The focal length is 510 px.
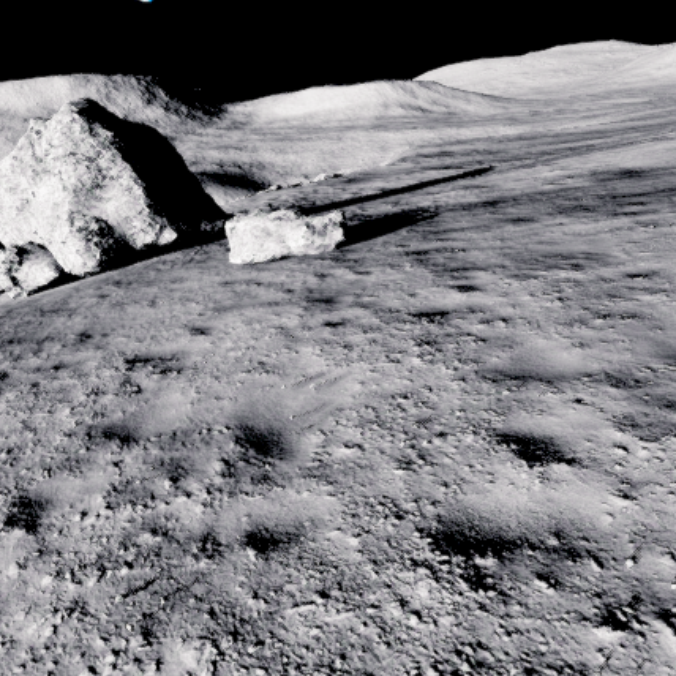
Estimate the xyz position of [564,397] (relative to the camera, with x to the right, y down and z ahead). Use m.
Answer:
(1.94, 0.51, 4.13)

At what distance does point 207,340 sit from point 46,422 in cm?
233

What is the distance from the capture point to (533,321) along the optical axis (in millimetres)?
5760

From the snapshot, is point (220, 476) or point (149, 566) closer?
point (149, 566)

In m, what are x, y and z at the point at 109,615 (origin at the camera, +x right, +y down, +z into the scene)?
(-1.35, 1.67, 3.04)

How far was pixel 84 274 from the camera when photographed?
61.7ft

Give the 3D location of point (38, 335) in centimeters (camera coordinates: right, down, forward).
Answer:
(-548, 1, 995)

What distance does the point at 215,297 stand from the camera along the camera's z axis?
10140 mm

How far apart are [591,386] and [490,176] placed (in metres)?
24.5

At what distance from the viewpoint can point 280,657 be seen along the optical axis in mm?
2488

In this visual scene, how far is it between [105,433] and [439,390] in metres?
3.47

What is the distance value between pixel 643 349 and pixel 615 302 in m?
1.34

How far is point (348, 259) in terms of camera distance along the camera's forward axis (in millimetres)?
11147

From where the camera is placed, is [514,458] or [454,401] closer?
[514,458]

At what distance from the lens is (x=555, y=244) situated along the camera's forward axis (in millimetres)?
8813

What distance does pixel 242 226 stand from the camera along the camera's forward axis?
13141 millimetres

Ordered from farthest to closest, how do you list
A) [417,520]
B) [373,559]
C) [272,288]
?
1. [272,288]
2. [417,520]
3. [373,559]

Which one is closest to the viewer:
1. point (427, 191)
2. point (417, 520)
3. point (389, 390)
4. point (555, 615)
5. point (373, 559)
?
point (555, 615)

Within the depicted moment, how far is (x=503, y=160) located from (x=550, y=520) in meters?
50.1

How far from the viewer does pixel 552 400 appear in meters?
4.13

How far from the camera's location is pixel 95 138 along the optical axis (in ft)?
61.8

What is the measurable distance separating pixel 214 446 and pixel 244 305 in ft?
15.4

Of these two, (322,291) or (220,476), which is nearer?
(220,476)
